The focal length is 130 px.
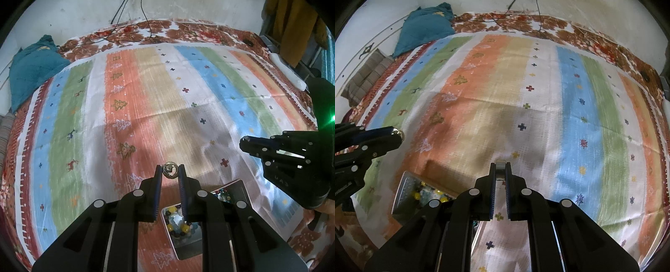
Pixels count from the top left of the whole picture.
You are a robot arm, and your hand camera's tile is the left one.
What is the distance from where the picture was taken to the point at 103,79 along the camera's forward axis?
35.6 centimetres

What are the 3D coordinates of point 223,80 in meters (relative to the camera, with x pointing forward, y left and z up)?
(0.403, -0.196, 0.209)

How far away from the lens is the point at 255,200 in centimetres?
21.0

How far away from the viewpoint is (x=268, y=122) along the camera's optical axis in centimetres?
33.6

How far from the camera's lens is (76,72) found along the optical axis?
0.38 m

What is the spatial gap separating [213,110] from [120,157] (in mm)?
260

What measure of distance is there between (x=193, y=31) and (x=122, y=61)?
1.795 ft

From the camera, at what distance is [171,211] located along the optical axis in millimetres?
188

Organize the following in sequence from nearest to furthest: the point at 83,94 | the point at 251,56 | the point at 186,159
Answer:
the point at 186,159 < the point at 83,94 < the point at 251,56

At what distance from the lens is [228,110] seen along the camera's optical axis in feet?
1.09

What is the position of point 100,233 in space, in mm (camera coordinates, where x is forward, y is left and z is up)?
(42, 33, -46)

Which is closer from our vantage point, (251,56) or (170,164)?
(170,164)

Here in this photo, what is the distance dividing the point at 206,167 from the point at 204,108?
0.517 ft

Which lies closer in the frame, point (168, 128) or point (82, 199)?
point (82, 199)

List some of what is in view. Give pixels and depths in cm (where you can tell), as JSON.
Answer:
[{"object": "teal cloth", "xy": [33, 69]}, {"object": "striped cloth", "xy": [146, 100], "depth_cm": 32.7}, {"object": "small silver ornament", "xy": [171, 169], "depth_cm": 12.3}, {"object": "metal tray", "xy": [244, 189], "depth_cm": 17.5}]

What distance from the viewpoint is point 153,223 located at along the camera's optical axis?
0.631ft

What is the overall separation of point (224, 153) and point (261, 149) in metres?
0.14

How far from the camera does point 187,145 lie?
0.27 m
